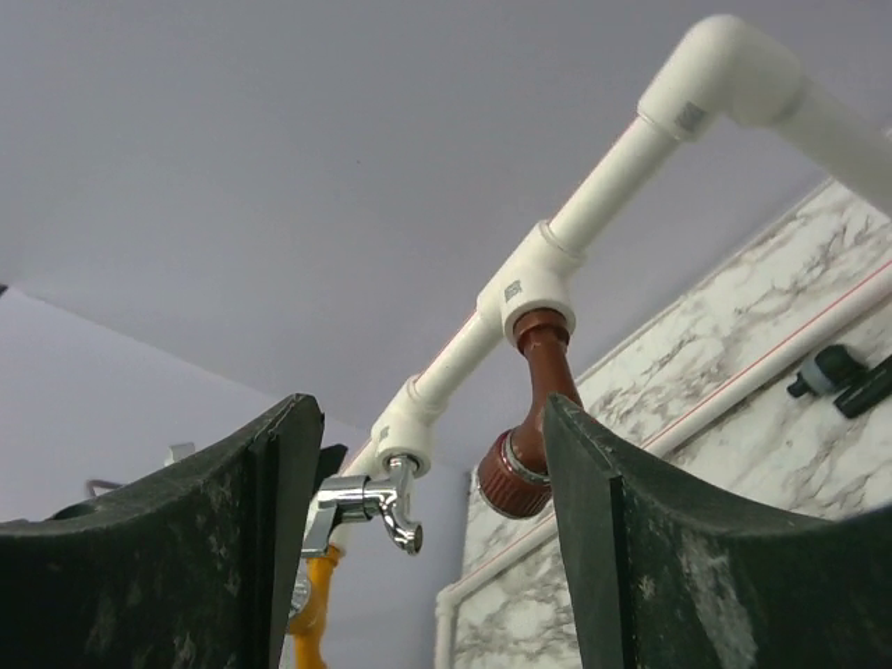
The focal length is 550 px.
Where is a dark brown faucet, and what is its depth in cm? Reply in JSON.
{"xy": [512, 473], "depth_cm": 24.5}
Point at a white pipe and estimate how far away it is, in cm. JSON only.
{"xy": [735, 396], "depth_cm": 61.4}
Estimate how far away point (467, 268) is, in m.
0.810
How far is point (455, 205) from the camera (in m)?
0.736
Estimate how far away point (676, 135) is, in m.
0.234
